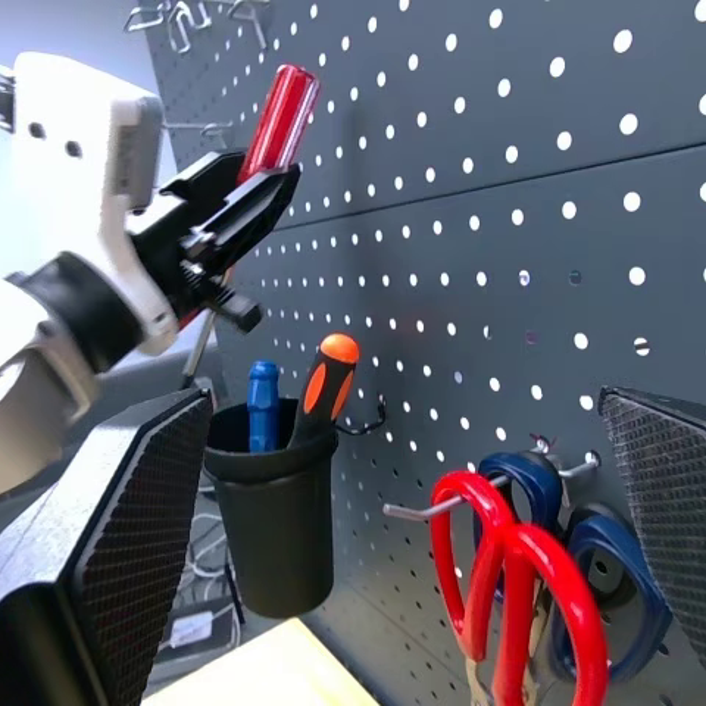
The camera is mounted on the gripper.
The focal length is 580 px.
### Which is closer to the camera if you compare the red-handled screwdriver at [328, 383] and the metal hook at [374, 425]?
The red-handled screwdriver.

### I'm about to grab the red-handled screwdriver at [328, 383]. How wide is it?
Approximately 23 mm.

